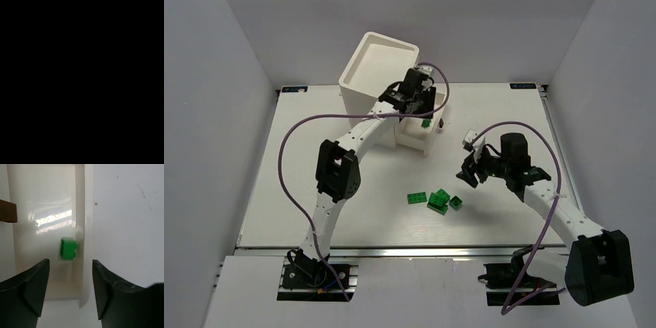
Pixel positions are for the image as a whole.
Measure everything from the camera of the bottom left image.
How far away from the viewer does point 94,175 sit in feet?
0.891

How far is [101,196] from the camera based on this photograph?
279 millimetres

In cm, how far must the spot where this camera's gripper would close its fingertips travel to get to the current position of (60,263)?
12.6

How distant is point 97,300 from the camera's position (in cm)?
11.7

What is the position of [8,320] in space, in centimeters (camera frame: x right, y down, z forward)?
(-3.7, 3.8, 6.5)

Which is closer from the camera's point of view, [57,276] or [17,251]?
[17,251]

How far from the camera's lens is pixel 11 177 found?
0.235 m

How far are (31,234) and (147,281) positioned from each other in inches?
10.95

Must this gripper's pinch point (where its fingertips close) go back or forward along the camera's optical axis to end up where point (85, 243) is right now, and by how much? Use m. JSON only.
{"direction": "forward", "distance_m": 0.053}

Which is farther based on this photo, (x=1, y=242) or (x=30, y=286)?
(x=1, y=242)

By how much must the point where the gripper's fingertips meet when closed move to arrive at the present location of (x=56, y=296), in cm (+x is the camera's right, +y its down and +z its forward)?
(-2.8, 6.3, 6.3)

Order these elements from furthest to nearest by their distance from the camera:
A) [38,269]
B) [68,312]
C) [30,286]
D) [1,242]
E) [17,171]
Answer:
[68,312] > [17,171] > [1,242] > [38,269] > [30,286]

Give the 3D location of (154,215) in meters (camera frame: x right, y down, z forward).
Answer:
(0.163, -0.069, 0.308)

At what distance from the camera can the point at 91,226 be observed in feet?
0.666

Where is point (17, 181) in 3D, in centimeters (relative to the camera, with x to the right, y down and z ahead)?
(-11.9, -11.9, 23.9)

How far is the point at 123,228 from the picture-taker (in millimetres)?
294

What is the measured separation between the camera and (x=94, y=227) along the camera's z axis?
0.919 feet

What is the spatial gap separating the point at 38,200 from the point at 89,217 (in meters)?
0.113

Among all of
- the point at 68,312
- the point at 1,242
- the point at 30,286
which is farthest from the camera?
the point at 68,312

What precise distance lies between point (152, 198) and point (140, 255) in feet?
0.419

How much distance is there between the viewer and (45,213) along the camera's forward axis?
10.02 inches

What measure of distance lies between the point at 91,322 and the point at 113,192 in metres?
0.284

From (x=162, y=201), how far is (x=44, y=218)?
0.263m

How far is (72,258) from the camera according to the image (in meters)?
0.243

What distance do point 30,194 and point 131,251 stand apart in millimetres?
239

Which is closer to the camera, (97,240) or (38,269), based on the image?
(38,269)

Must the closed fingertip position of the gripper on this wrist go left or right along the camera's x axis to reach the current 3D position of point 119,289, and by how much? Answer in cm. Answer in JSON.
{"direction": "right", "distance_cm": 3.2}
